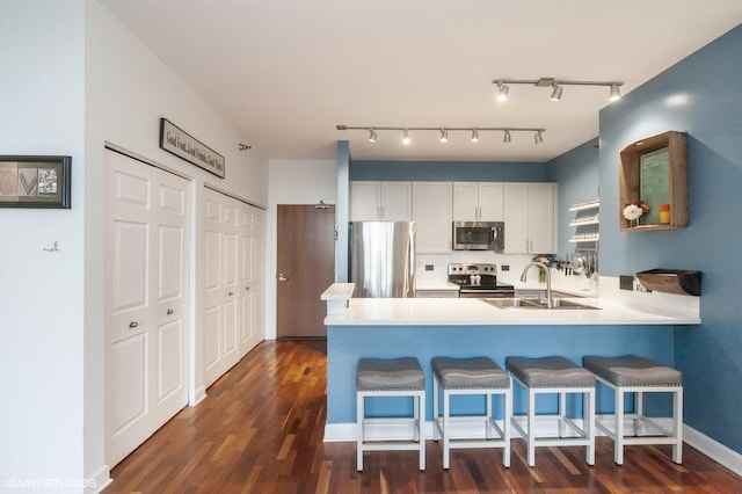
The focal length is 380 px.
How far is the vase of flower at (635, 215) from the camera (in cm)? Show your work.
Edge pixels: (641, 200), (627, 221)
Actual size ~ 18.5 cm
Apparent size = sqrt((641 - 627)**2 + (221 - 200)**2) = 25 px
Distance from the camera = focal length * actual size / apparent size = 380 * 18.5 / 25 = 281.2 cm
